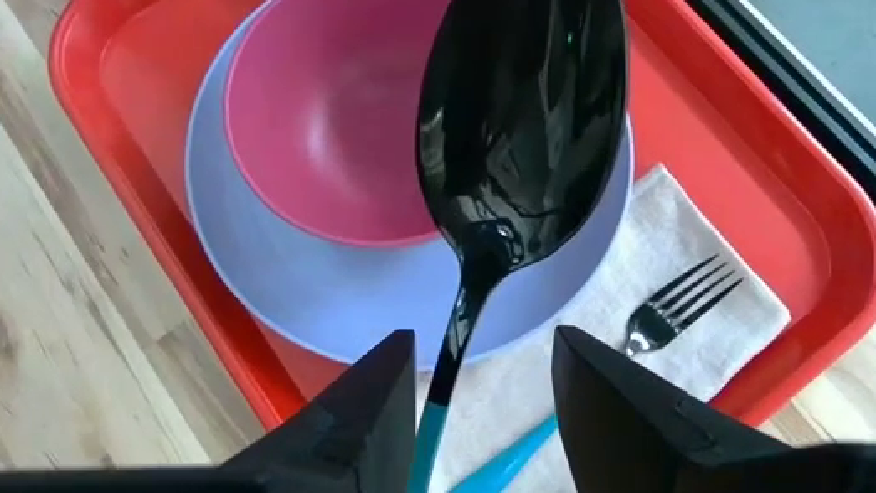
what's the in-plane offset to the pink bowl @ 337,134 from the tool tip's line Centering the claw on the pink bowl @ 337,134 means moving it 66 mm left and 11 mm up.
what's the in-plane offset to the tan napkin @ 689,364 from the tool tip's line Centering the claw on the tan napkin @ 689,364 means moving it 136 mm right and 110 mm down.
If the gripper were to line up with the fork @ 655,326, would it shift left or right? To line up with the fork @ 655,326, the gripper must shift right.
How far do I shift left or right to line up with the lavender plate @ 245,274? The lateral move that lines the hand up with the lavender plate @ 245,274 is 113 mm left.
what's the forward distance to the fork @ 655,326 from the fingertips along the gripper's pointing direction Moving straight along its axis, the tool tip reaches the level of the fork @ 655,326 after 184 mm.
